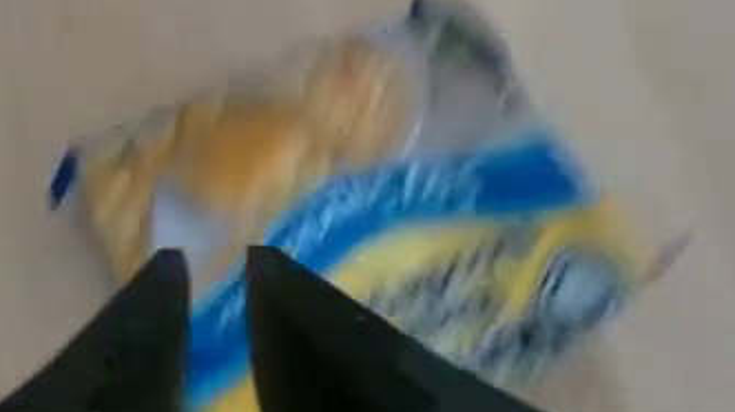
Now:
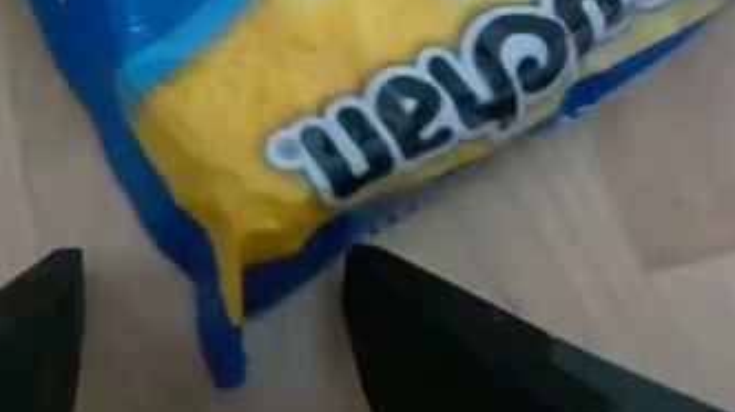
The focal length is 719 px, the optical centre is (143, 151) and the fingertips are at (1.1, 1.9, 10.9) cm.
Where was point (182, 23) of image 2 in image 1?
[224, 371]
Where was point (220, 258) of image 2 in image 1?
out of view
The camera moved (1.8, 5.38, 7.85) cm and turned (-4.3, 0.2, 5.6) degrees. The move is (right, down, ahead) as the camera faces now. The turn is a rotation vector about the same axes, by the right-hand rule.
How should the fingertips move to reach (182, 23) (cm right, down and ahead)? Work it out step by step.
In image 1: (224, 371)
Lens distortion: small
With the camera's turn undone = (224, 371) rotated by (4.3, -0.2, -5.6) degrees = (238, 305)
Shift in y = 305 - 23 = 282 px
Pixels from centre = 305 - 151 = 154 px
Depth = (focal length * move down - pixels from centre * move ahead) / shift = (719 * 5.38 - 154 * 7.85) / 282 = (3868.22 - 1208.9) / 282 = 2659.32 / 282 = 9.4 cm
Right of the camera = (x - centre x) * depth / focal length = (182 - 143) * 9.4 / 719 = 0.5 cm
Down from the camera = (y - centre y) * depth / focal length = (23 - 151) * 9.4 / 719 = -1.7 cm
From the fingertips = (right, down, depth) - fingertips = (0.5, -1.7, 9.4) - (1.1, 1.9, 10.9) = (-0.6, -3.6, -1.5) cm
Between the fingers? no
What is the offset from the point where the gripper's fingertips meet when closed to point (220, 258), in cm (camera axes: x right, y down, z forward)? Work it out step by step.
In image 1: out of view, so can't triangulate
Depth ≈ 9.4 cm
Right of the camera = (x - centre x) * depth / focal length = (220 - 143) * 9.4 / 719 = 1.0 cm
Down from the camera = (y - centre y) * depth / focal length = (258 - 151) * 9.4 / 719 = 1.4 cm
From the fingertips = (right, down, depth) - fingertips = (1.0, 1.4, 9.4) - (1.1, 1.9, 10.9) = (-0.1, -0.5, -1.5) cm
Between the fingers? yes
